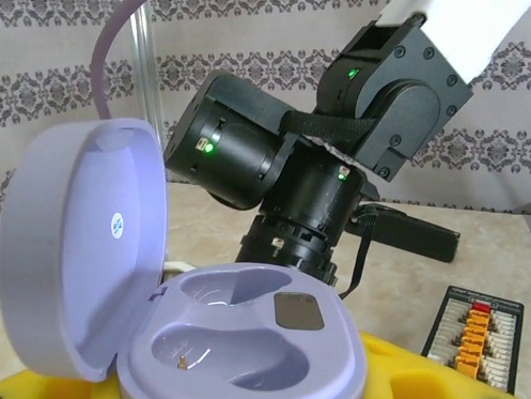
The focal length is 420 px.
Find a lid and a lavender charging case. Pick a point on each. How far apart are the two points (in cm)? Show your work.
Lid: at (82, 229), depth ≈ 7.4 cm
Lavender charging case: at (235, 357), depth ≈ 7.2 cm
Offset across the image ≈ 3.5 cm
Depth offset = 7.4 - 7.2 = 0.2 cm
Straight-line distance = sqrt(offset across the image^2 + depth offset^2) = sqrt(3.5^2 + 0.2^2) = 3.5 cm
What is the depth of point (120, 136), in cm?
8.0
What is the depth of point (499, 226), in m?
0.593
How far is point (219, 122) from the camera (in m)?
0.230
